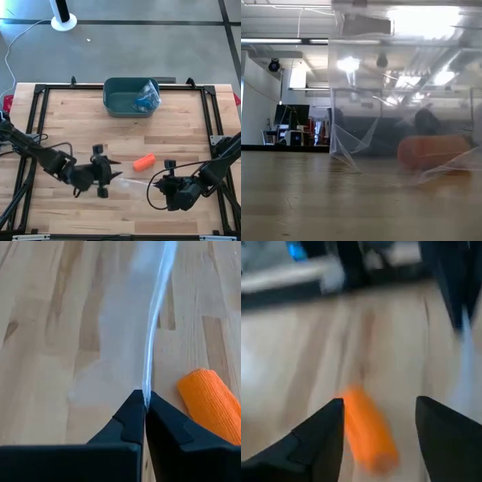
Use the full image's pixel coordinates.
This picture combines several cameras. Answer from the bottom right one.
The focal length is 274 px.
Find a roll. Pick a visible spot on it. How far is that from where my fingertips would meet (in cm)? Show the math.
Where the fingertips would meet: at (377, 409), depth ≈ 11.0 cm
Roll: at (367, 431), depth ≈ 32.0 cm
Forward = object depth − fingertip depth = 32.0 − 11.0 = 21.0 cm
Right of the fingertips ≈ 0.8 cm
Down from the fingertips ≈ 6.3 cm
Total distance = √(forward² + right² + down²) = √(21.0² + 0.8² + 6.3²) = 21.9 cm
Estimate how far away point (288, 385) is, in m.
0.468
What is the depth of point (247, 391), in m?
0.488
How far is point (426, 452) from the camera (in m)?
0.092
